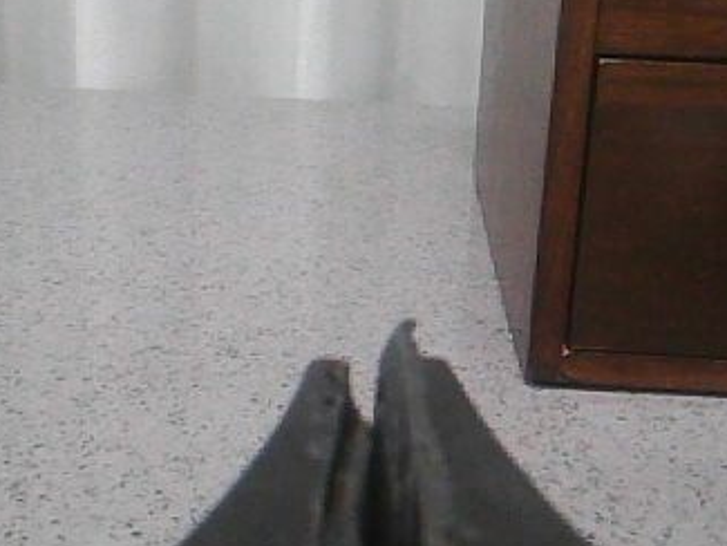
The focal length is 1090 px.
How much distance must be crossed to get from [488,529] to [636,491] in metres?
0.255

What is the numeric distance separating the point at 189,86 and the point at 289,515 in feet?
2.370

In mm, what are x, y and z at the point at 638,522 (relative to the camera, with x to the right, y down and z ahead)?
(75, 68, 307)

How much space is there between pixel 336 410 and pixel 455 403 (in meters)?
0.011

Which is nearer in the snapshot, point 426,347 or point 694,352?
point 694,352

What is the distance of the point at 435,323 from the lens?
0.424 metres

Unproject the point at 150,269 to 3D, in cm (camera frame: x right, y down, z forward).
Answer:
(-9.0, -0.2, 46.6)

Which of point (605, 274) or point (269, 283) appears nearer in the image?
point (605, 274)

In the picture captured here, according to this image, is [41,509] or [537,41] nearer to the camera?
[41,509]

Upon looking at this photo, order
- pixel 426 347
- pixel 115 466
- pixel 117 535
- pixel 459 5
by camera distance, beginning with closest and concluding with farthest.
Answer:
pixel 117 535, pixel 115 466, pixel 426 347, pixel 459 5

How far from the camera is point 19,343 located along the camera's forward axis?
1.300 feet

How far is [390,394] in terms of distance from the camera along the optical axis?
4.40 inches

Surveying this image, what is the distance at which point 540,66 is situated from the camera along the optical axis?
1.202ft

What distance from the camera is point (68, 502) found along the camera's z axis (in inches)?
12.10

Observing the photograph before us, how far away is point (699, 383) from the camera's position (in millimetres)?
373

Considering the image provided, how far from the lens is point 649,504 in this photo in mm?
315

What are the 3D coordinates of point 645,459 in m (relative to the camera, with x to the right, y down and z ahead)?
(0.085, 0.056, 0.337)

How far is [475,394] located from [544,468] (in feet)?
0.154

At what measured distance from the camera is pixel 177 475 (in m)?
0.320

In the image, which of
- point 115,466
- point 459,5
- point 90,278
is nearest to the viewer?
point 115,466

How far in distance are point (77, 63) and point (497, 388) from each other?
506 mm

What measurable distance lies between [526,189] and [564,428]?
0.086 metres

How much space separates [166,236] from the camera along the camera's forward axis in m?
0.504
